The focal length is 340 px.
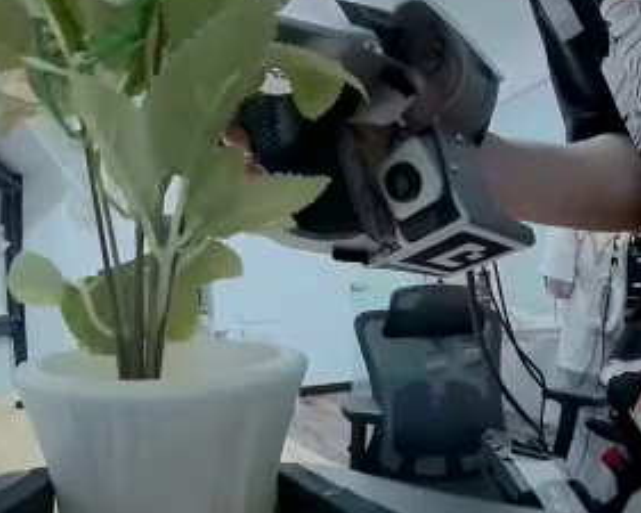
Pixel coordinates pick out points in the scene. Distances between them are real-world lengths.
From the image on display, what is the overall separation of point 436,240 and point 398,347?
3.864 ft

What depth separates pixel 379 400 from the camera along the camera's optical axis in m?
1.176

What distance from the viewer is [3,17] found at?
6.8 centimetres

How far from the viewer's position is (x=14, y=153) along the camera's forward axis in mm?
1255

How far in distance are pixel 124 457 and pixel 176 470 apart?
0.034 ft

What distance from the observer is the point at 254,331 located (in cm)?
314.3

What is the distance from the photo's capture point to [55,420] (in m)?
0.047

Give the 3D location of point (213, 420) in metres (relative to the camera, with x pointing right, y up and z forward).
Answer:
(-0.017, -0.029, 0.055)

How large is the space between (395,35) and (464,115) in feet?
0.155

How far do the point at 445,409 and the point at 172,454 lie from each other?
52.95 inches

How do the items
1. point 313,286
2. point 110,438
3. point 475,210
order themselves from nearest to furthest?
point 110,438 → point 475,210 → point 313,286

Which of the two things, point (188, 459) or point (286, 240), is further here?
point (286, 240)

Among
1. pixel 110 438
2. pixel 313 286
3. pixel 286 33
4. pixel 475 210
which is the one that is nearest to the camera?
pixel 110 438

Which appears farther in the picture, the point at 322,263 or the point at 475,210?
the point at 322,263

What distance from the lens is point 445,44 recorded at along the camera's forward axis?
0.171 m

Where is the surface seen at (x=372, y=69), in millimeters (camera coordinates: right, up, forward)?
(27, 81, 155)

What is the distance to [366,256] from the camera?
0.652 feet

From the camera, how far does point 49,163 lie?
1.473 m

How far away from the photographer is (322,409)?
3062 mm

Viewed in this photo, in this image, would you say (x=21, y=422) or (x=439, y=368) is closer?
(x=21, y=422)

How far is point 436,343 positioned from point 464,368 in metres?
0.135

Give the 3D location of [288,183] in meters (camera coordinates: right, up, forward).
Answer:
(-0.009, 0.021, 0.102)
